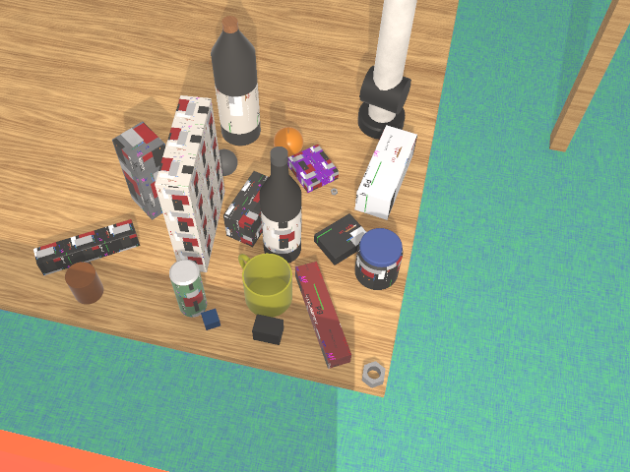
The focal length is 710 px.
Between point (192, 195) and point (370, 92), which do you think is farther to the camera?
point (370, 92)

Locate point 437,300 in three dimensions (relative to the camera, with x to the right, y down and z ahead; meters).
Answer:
(0.379, 0.200, 2.191)

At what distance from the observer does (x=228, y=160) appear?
1.48 meters

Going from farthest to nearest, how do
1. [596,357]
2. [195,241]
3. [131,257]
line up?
[596,357] > [131,257] > [195,241]

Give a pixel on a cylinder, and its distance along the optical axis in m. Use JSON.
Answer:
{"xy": [84, 282], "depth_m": 1.302}

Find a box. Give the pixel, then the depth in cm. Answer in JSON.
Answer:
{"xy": [340, 239], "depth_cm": 140.9}

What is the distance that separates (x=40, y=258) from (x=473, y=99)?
1798 millimetres

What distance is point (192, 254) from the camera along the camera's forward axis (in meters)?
1.34

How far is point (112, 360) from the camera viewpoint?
81.29 inches

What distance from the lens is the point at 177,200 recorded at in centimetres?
119.1

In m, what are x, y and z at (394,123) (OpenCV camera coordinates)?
(0.175, -0.249, 1.567)

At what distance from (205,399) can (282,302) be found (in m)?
0.81

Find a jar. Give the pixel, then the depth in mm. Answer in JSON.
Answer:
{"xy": [378, 259], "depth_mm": 1300}

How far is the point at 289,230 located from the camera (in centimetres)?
131.2

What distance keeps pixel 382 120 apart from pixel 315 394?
85.8 cm

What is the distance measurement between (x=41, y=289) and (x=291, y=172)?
1.836 feet

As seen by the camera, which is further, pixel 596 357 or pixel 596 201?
pixel 596 201

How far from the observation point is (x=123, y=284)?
1.38 meters

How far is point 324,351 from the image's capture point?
4.199 ft

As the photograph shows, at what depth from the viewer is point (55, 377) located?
2.03 m

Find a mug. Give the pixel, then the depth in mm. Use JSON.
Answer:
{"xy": [267, 282], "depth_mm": 1381}
